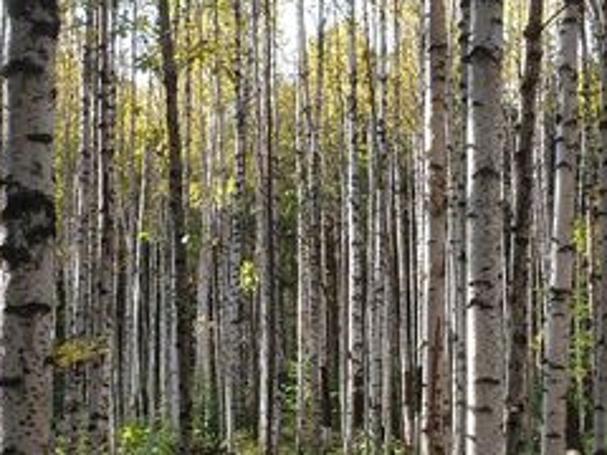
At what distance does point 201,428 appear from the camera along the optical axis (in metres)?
19.7

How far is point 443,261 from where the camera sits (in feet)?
22.7

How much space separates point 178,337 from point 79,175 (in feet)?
25.2

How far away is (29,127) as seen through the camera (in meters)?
3.36

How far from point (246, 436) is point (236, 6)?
8304mm

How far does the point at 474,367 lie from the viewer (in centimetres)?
476

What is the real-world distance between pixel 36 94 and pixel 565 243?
3.54 metres

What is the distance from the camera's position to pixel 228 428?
16.2 m

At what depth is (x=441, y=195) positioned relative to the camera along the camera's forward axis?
6.74 meters

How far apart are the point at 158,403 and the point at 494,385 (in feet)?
83.0

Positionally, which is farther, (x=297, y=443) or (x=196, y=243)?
(x=196, y=243)

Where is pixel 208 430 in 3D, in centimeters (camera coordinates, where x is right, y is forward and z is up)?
(-159, 1812, -350)

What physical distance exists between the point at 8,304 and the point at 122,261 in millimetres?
22002

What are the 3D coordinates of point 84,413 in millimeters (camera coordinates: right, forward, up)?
(-1535, 7616, -1327)

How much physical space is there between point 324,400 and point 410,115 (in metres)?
7.75

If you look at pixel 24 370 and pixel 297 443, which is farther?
pixel 297 443

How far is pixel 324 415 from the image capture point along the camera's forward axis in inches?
823

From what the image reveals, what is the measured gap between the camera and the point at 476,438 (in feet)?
15.5

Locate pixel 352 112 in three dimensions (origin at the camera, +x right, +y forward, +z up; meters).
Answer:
(0.77, 15.74, 1.72)

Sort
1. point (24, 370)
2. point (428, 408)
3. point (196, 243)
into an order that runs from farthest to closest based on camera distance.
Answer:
point (196, 243), point (428, 408), point (24, 370)

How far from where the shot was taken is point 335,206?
103 feet

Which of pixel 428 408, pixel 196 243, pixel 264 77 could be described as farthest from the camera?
pixel 196 243

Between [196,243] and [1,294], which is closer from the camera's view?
[1,294]
